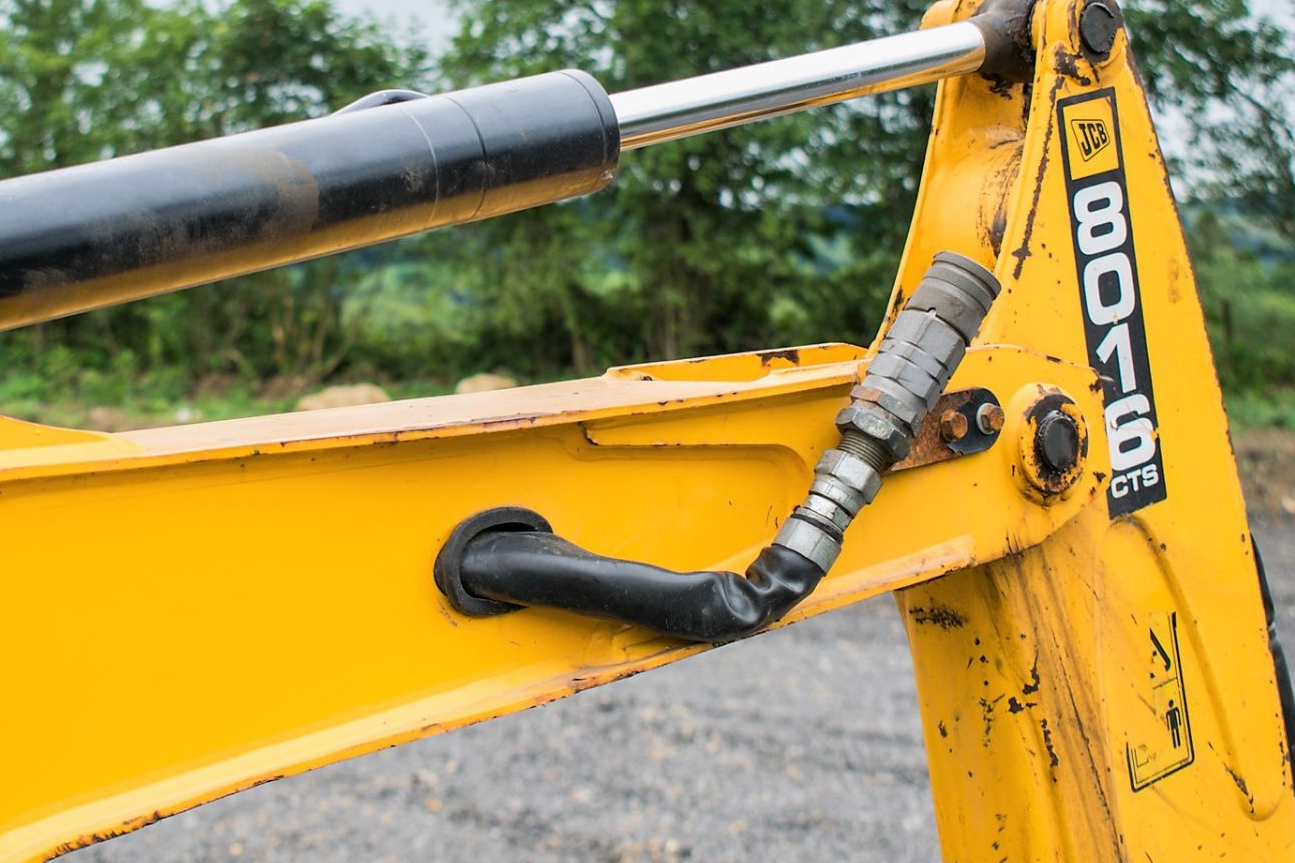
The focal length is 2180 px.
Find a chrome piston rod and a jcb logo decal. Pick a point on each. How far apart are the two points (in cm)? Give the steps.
Chrome piston rod: pixel (796, 83), depth ≈ 138.7 cm
Jcb logo decal: pixel (1111, 300), depth ≈ 145.0 cm
Difference across the image ≈ 26.0 cm
Depth difference = 145.0 - 138.7 = 6.3 cm
Straight-line distance = sqrt(difference across the image^2 + depth difference^2) = sqrt(26.0^2 + 6.3^2) = 26.8 cm
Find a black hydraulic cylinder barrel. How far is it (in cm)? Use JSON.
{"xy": [184, 210], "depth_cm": 120.0}
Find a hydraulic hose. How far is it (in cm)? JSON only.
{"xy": [802, 542], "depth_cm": 122.9}
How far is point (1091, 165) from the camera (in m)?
1.45
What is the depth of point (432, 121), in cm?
128.8
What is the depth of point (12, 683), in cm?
108.2
